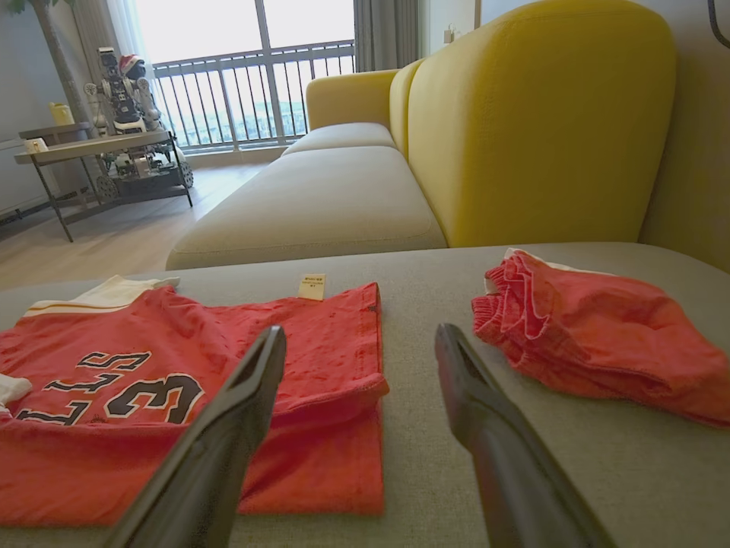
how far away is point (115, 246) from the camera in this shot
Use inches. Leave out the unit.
74.3
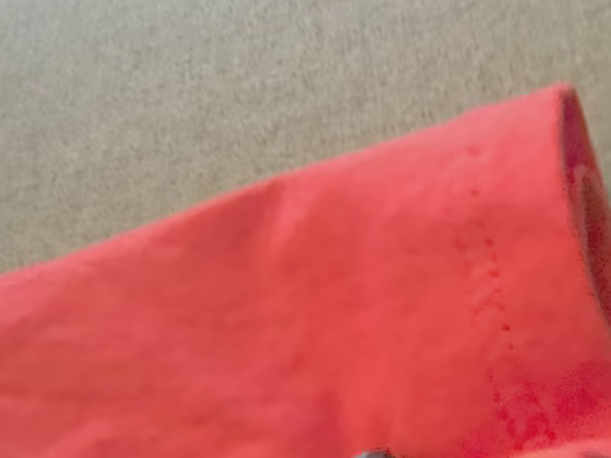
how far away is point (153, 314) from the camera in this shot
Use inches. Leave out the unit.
5.1
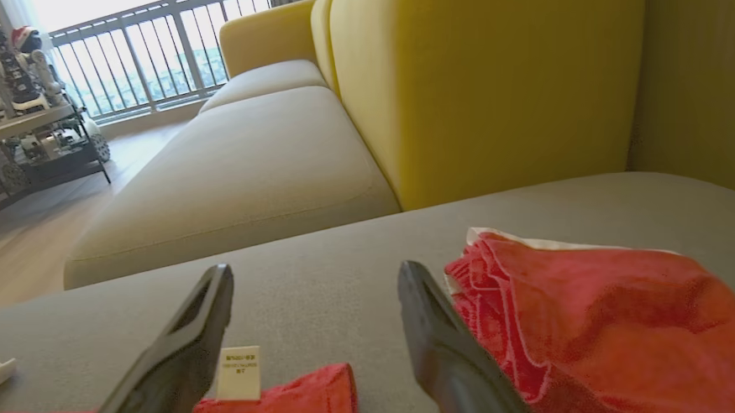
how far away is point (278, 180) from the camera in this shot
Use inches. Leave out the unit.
27.1
